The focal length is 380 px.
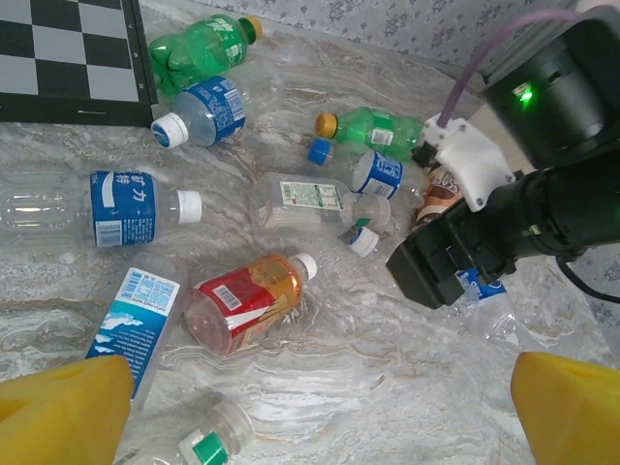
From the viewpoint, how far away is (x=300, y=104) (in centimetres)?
52.4

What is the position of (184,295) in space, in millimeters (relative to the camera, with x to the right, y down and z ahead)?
(-109, 53, 318)

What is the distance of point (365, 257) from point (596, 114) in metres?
0.302

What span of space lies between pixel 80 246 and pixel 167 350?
119mm

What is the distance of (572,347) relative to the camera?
58.1 centimetres

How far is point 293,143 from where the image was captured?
1.604 feet

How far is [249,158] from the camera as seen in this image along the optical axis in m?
0.450

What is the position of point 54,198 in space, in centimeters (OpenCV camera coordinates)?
(-19.4, -2.6, 28.1)

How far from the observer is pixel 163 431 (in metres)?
0.305

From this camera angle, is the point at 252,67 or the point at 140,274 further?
the point at 252,67

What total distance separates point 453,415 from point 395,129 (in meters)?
0.358

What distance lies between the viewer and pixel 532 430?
86 millimetres

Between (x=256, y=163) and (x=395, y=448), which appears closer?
(x=395, y=448)

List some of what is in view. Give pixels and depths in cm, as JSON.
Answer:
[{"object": "blue label", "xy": [107, 205], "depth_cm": 29.5}, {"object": "orange cap", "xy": [256, 26], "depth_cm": 48.1}, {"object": "red-labelled bottle", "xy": [247, 299], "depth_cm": 31.2}]

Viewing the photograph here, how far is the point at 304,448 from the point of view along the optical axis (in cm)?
34.9

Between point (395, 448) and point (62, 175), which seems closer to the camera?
point (62, 175)

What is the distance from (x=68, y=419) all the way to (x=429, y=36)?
0.798 meters

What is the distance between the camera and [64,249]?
0.326 meters
